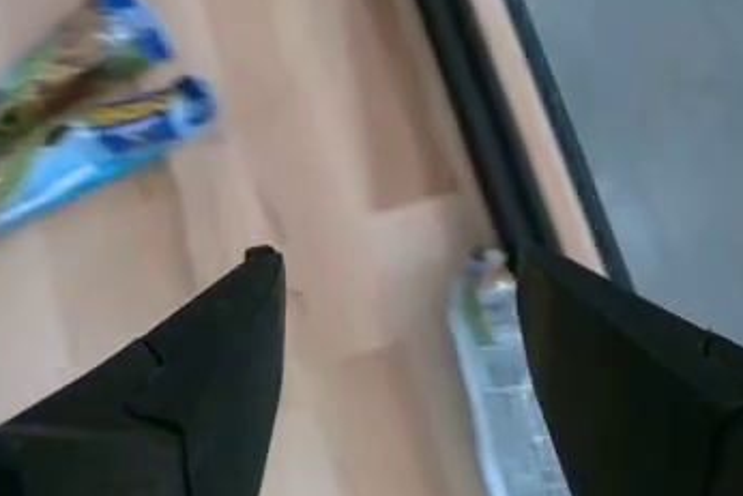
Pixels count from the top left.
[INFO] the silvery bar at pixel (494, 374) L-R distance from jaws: Right 2 in
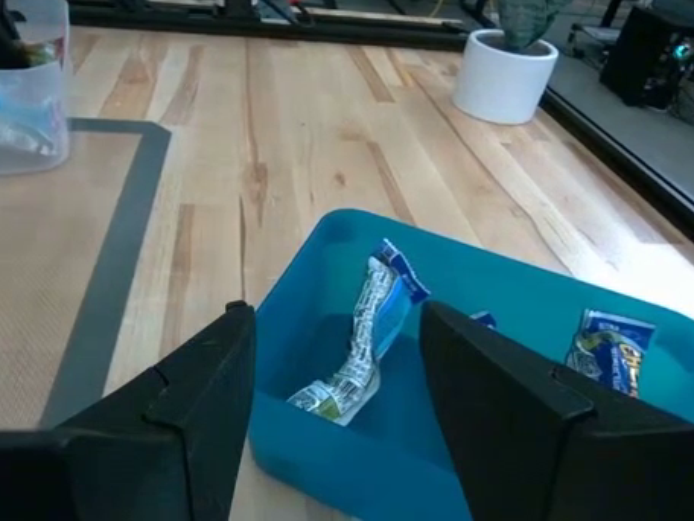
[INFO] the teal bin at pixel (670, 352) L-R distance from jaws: Right 6 in
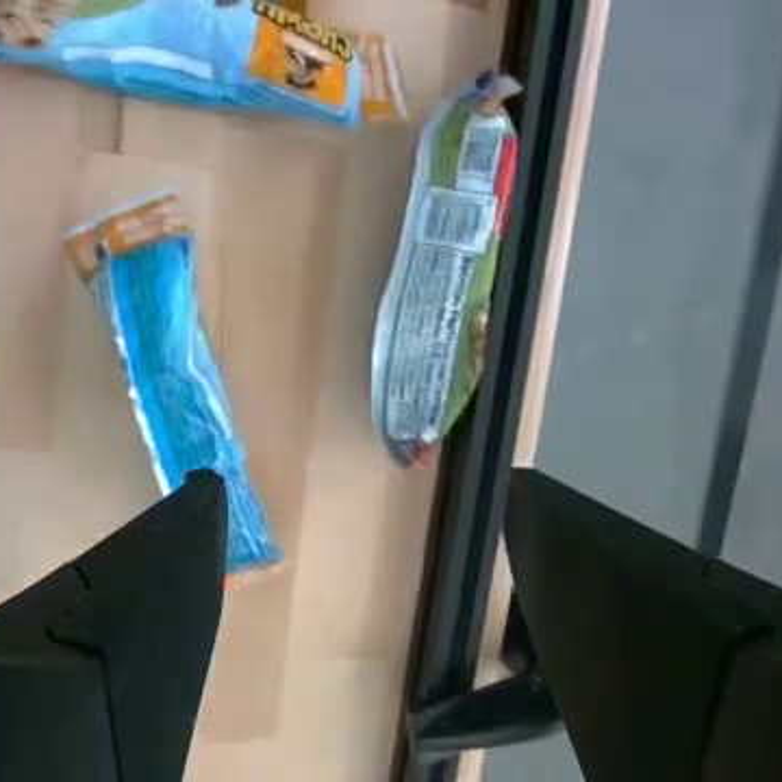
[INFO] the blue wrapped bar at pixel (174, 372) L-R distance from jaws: Left 2 in
